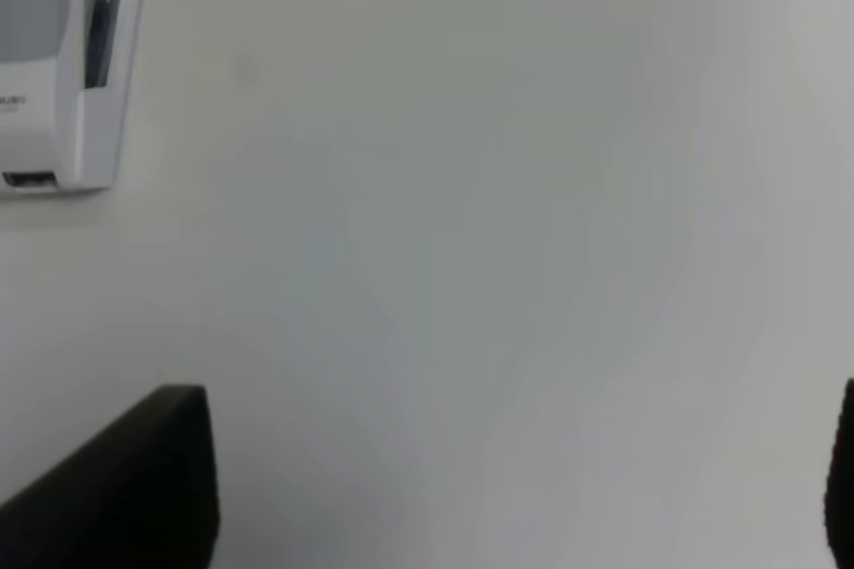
Lateral offset direction of the stapler at 67,13 relative to the TCP: left or right?

left

What depth does the camera see the stapler at 67,13 at? Round it.

about 40 centimeters

